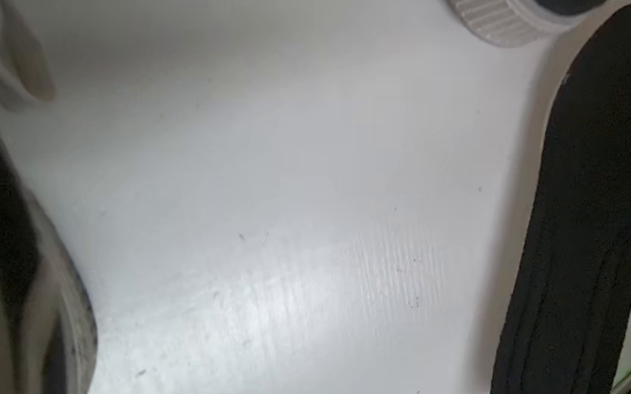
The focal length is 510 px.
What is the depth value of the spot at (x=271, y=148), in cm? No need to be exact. It's roughly 20 cm from the lens.
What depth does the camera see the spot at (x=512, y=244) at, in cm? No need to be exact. The spot at (x=512, y=244) sits about 26 cm away.
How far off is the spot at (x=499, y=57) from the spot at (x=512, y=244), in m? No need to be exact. It's about 0.10 m.
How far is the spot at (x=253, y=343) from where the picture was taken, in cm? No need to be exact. The depth is 21 cm.
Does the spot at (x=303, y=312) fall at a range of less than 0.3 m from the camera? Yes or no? yes
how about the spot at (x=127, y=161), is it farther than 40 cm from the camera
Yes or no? no
